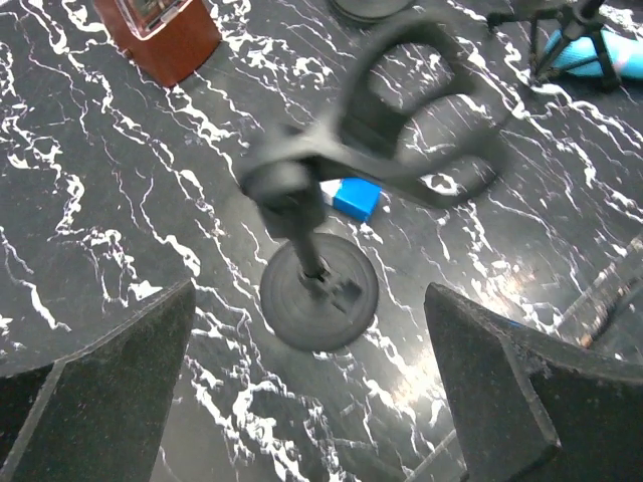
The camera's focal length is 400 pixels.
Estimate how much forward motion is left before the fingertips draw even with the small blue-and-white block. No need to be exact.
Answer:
20cm or so.
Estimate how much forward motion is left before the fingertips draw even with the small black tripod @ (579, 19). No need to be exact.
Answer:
30cm or so.
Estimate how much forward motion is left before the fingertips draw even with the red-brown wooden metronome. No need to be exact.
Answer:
34cm or so.
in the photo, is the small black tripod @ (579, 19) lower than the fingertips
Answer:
No.
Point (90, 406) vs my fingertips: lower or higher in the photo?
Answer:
Point (90, 406) is lower in the photo.
